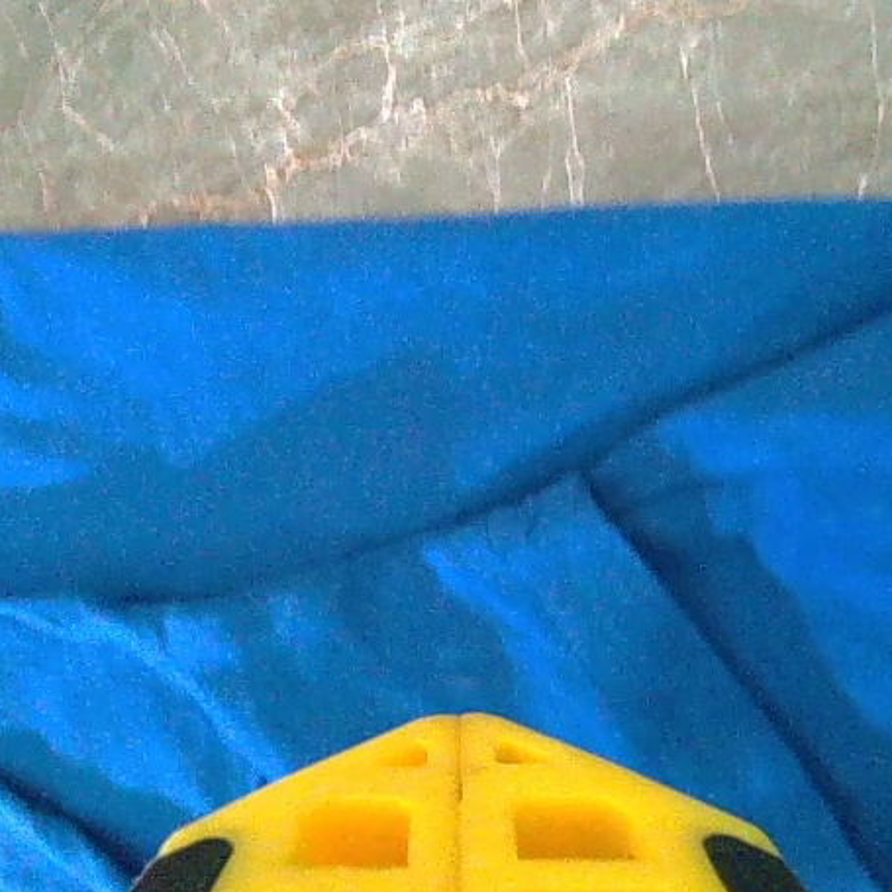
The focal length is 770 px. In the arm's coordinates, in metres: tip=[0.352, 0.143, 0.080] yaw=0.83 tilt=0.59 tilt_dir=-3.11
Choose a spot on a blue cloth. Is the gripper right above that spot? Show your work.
Blue cloth: at (320, 414)
Going straight down, the gripper lands at: (578, 651)
Gap right in the picture ≈ -0.058 m
Gap up in the picture ≈ 0.043 m
Picture right, in the arm's axes = (cos(yaw), sin(yaw)) = (cos(0.83), sin(0.83)) = (0.675, 0.738)
Picture up, in the arm's axes = (-sin(yaw), cos(yaw)) = (-0.738, 0.675)
Move = gap right * picture right + gap up * picture up = -0.058 * (0.675, 0.738) + 0.043 * (-0.738, 0.675) = (-0.071, -0.014) m
New position = tip + move = (0.352, 0.143) + (-0.071, -0.014) = (0.281, 0.129) m
Distance to move = sqrt((-0.071)^2 + (-0.014)^2) = 0.072 m
Lined up (within 0.02 m)? 0.072 >= 0.02, so no
